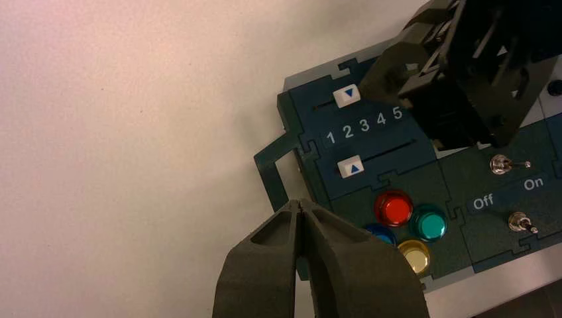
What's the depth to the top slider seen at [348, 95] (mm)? 225
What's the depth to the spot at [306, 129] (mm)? 239
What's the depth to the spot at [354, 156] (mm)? 242
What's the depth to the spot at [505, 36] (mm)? 121
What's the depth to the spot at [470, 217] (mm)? 248
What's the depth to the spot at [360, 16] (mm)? 320
